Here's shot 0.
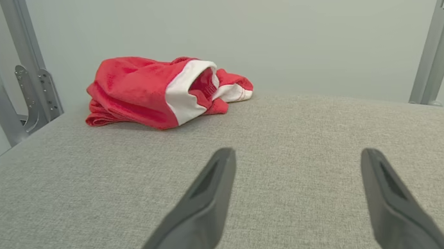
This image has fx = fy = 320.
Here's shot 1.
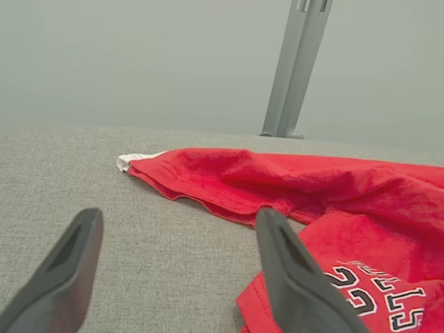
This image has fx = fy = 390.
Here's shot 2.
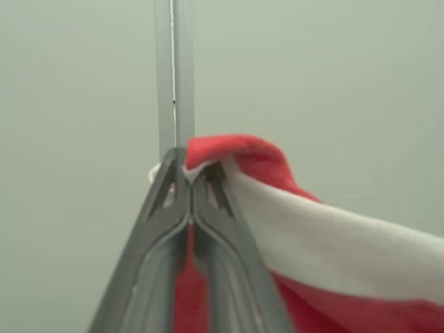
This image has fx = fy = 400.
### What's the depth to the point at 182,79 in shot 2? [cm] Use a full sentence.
In camera coordinates, the point at 182,79 in shot 2 has a depth of 67.3 cm.

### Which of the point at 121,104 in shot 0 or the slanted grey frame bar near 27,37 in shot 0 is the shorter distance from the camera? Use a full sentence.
Between the point at 121,104 in shot 0 and the slanted grey frame bar near 27,37 in shot 0, the one that comes first in depth is the point at 121,104 in shot 0.

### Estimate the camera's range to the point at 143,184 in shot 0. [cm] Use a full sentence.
The camera sees the point at 143,184 in shot 0 at a depth of 27.8 cm.

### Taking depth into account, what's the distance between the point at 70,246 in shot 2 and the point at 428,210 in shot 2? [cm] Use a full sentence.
The point at 428,210 in shot 2 lies at a distance from the point at 70,246 in shot 2 of about 79.5 cm.

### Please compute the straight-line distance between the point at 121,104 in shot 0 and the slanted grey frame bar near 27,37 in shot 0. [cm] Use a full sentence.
The distance of the point at 121,104 in shot 0 from the slanted grey frame bar near 27,37 in shot 0 is about 56.6 cm.

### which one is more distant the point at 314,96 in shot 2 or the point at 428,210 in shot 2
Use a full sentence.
Between the point at 428,210 in shot 2 and the point at 314,96 in shot 2, the one that lies farther from the camera is the point at 428,210 in shot 2.

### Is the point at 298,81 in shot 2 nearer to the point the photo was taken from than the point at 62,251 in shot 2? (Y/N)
N

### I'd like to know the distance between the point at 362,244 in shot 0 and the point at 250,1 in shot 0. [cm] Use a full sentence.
Measured point to point, the point at 362,244 in shot 0 and the point at 250,1 in shot 0 are 57.6 cm apart.

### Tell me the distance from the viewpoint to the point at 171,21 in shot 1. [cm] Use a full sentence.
Looking through the camera, the point at 171,21 in shot 1 is about 63.6 cm away.

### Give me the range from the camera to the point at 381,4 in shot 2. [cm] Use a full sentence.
The distance from the camera to the point at 381,4 in shot 2 comes out to 82.7 cm.

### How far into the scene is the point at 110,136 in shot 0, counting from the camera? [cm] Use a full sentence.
In camera coordinates, the point at 110,136 in shot 0 has a depth of 34.9 cm.

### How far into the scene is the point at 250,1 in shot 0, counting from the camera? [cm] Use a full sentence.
The estimated depth of the point at 250,1 in shot 0 from the camera is 66.5 cm.

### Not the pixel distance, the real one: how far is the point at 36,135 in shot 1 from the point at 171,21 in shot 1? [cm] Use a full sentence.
The Euclidean distance from the point at 36,135 in shot 1 to the point at 171,21 in shot 1 measures 36.9 cm.

